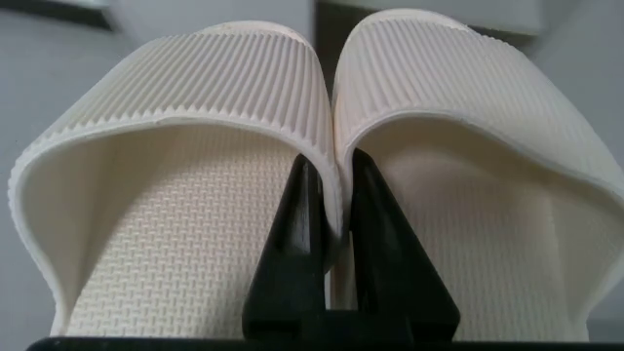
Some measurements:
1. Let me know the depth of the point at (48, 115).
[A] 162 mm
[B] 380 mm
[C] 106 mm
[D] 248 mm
B
